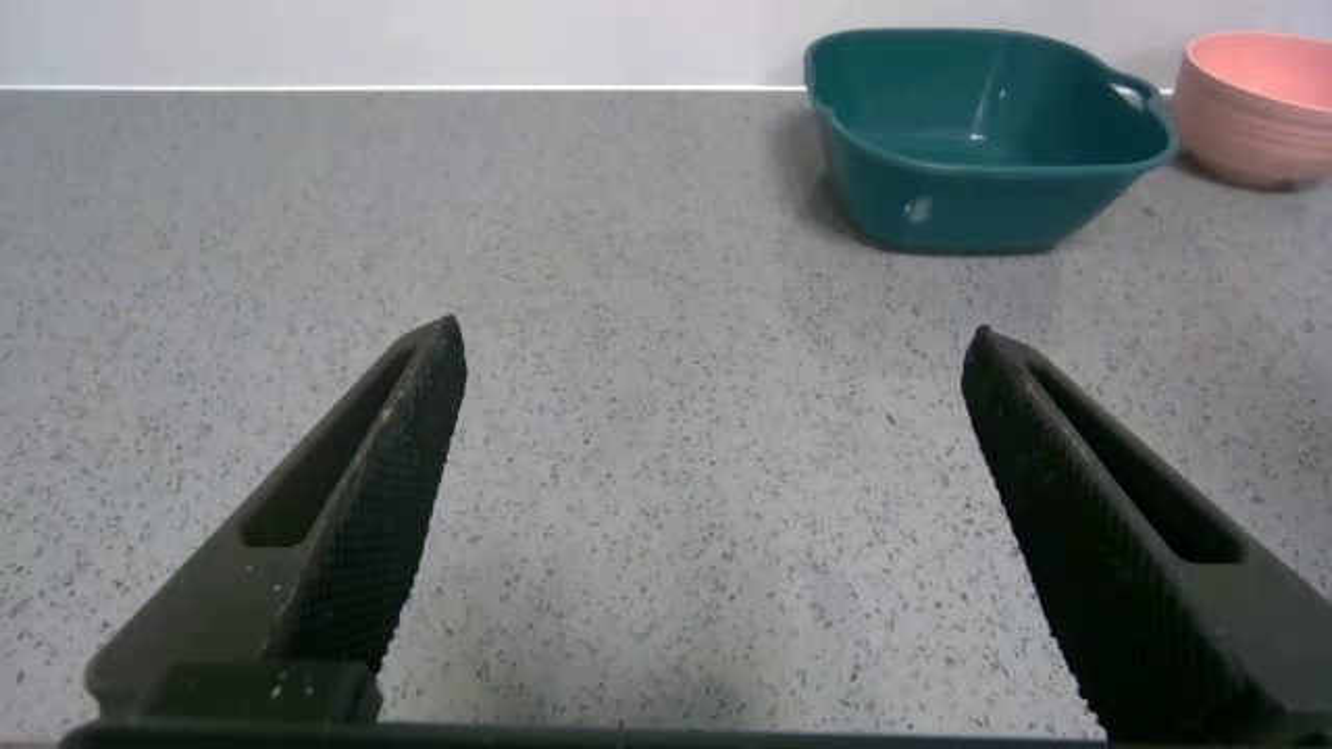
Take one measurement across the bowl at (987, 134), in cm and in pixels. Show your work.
Actual size ≈ 20.1 cm
Opposite edges: (823, 141), (1174, 141)
Size in the image = 1174 − 823 = 351 px
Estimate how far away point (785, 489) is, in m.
0.31
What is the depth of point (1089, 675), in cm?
8.3
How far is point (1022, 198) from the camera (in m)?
0.39
